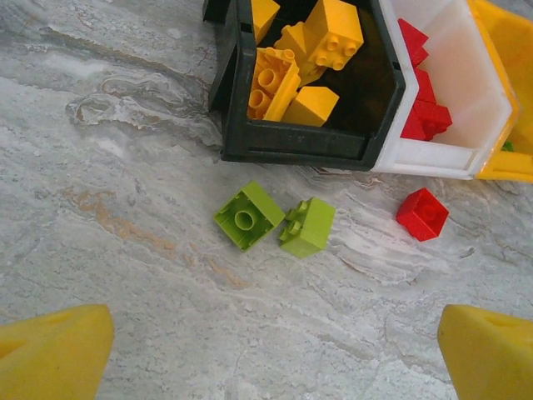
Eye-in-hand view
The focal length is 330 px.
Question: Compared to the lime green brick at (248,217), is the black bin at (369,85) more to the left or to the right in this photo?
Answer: right

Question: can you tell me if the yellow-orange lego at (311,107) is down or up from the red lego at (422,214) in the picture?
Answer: up

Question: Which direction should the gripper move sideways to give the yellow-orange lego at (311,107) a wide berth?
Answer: left

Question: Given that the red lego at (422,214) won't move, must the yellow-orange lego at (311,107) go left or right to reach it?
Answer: right

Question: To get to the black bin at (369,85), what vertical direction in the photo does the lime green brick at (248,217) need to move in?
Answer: up

